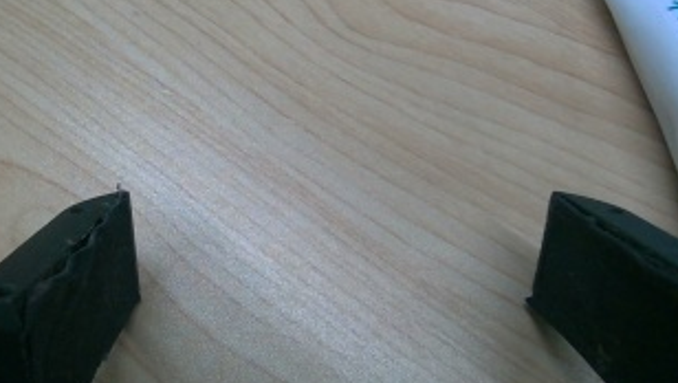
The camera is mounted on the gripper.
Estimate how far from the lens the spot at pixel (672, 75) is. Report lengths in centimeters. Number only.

11.7

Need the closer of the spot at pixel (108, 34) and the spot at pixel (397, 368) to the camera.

spot at pixel (397, 368)

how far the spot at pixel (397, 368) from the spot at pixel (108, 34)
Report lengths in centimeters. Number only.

11.4

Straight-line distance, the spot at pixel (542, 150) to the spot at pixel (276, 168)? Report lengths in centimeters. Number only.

6.5

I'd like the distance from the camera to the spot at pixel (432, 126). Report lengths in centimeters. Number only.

12.1

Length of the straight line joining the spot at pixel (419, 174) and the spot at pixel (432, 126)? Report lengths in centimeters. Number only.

1.5

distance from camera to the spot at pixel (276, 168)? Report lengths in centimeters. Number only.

11.2

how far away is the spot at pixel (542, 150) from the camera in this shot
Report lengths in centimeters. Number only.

12.1

